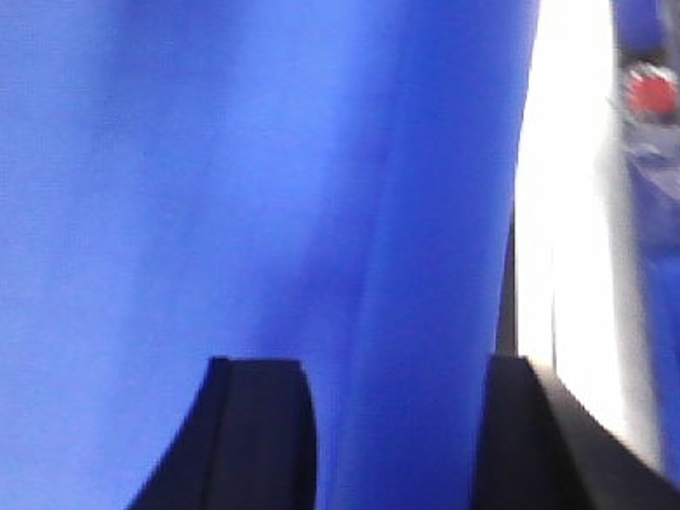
Operator: Distance, the surface at <112, 208> to the surface at <426, 32>? Use cm.
Robot: Approximately 18.3 cm.
Operator: Distance, the surface at <240, 54> to the surface at <249, 40>? Use cm.
Robot: Approximately 0.6 cm.
Operator: Distance, the surface at <266, 133> to the surface at <72, 131>? Use cm.
Robot: Approximately 6.6 cm.
Operator: The surface at <426, 32> is less than 20 cm from camera, true?
Robot: yes
Operator: Please compare the surface at <112, 208> and the surface at <453, 441> and say which is nearer to the camera.
Robot: The surface at <453, 441> is closest.
Operator: distance camera the surface at <240, 54>
Use cm.
Robot: Looks like 29.3 cm.
Operator: How much distance separates the camera from the surface at <72, 131>? Use cm.
Robot: Roughly 29.2 cm.
